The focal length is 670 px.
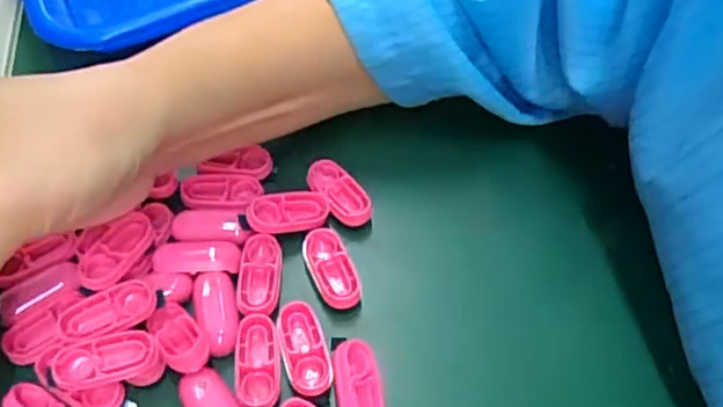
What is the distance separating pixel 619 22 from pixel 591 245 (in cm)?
9.1

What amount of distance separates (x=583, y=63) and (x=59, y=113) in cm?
18.7

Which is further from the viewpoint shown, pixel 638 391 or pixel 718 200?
pixel 638 391

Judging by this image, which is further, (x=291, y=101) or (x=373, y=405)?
(x=291, y=101)

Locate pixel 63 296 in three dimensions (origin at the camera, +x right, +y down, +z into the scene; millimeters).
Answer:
(-113, 35, 248)

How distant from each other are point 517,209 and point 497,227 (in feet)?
0.039

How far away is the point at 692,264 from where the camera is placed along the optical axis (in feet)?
0.719

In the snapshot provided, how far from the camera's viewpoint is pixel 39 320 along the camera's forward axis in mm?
244

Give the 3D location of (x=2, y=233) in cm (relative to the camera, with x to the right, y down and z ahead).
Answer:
(-10.4, 0.9, 19.0)

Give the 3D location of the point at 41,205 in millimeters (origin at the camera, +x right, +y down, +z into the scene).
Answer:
(-95, 1, 194)

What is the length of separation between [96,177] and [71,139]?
14 mm

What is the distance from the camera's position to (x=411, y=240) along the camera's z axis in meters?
0.308

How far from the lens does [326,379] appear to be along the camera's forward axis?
0.239 m

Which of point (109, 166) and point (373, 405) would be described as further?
point (373, 405)

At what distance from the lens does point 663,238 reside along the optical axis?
22.8 cm

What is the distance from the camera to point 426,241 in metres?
0.308

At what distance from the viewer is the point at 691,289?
22.1 cm

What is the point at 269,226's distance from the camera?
26.5 cm

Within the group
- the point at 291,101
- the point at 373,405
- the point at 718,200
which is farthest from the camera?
the point at 291,101

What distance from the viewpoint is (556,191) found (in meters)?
0.293

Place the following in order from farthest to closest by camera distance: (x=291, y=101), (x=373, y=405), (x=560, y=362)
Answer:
(x=560, y=362) > (x=291, y=101) > (x=373, y=405)

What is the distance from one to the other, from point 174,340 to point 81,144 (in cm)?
7.9
